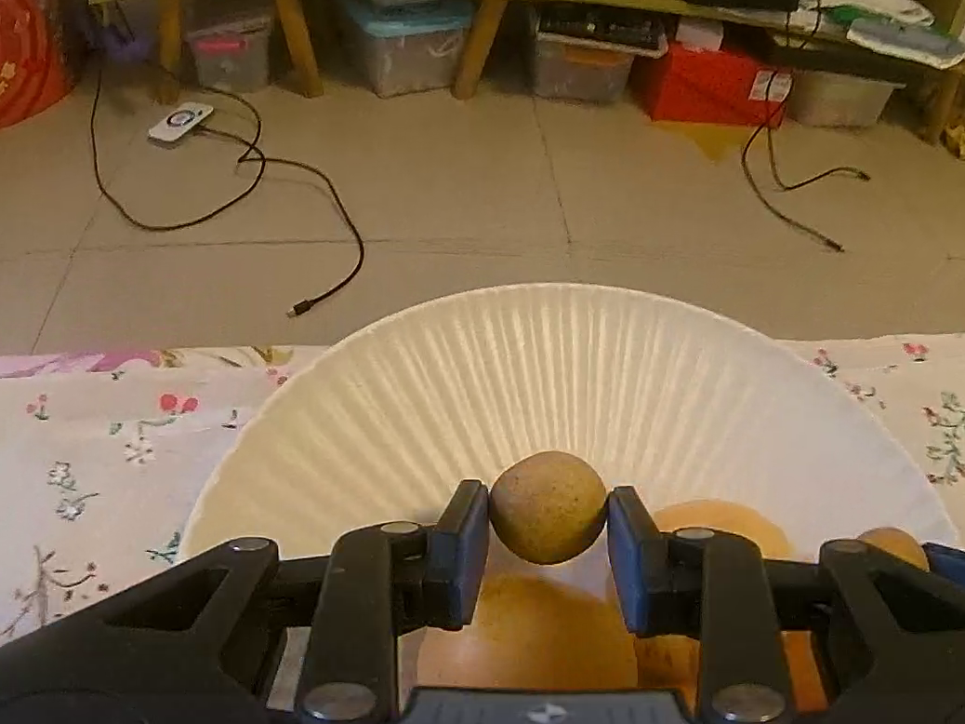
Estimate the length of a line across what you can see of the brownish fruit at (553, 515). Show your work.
True size ≈ 2.4 cm
Endpoints: (525, 458), (574, 557)
Apparent size = √((574 - 525)² + (557 - 458)²) = 110 px
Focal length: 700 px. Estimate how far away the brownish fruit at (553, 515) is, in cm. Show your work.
Distance from the camera = focal length · true size / apparent size = 700 · 2.4 / 110 = 15.3 cm
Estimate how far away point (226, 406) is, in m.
0.210
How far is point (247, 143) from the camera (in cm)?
82.3
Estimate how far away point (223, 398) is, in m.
0.212
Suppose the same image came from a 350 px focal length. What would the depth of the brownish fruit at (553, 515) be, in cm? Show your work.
Distance from the camera = focal length · true size / apparent size = 350 · 2.4 / 110 = 7.6 cm
